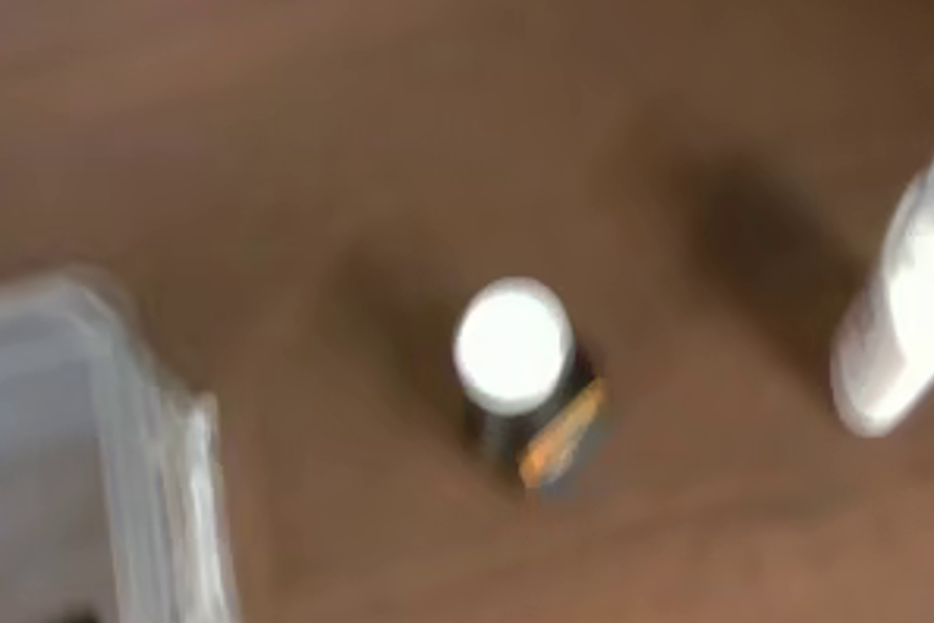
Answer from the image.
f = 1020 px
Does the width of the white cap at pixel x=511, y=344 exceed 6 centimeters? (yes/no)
no

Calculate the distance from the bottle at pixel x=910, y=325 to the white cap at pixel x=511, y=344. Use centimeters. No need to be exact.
12 centimeters

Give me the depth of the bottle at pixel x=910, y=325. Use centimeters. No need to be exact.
It's about 31 centimeters away.

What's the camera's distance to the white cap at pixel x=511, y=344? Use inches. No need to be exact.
Estimated at 12 inches.

